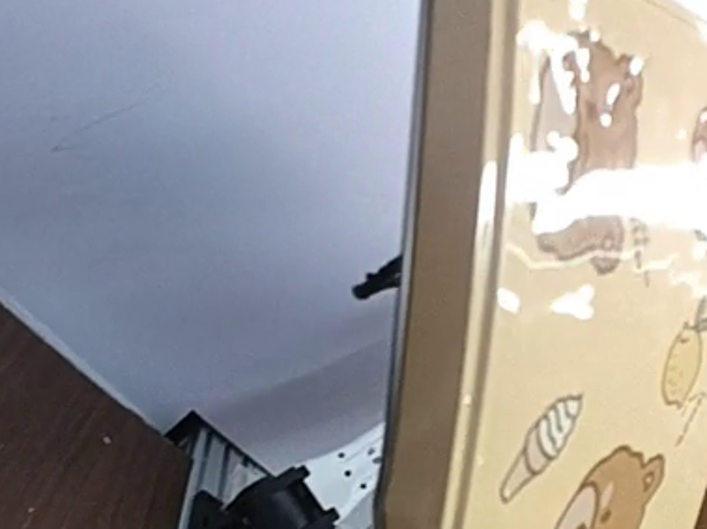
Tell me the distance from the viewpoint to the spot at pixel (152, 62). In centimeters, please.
60.3cm

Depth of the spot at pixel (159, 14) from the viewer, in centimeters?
58.7cm

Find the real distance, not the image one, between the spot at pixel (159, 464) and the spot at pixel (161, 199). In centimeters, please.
28.7cm

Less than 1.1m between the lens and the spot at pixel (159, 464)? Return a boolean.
true

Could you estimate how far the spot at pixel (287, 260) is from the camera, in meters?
0.694m

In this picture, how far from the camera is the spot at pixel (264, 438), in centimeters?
77.4cm

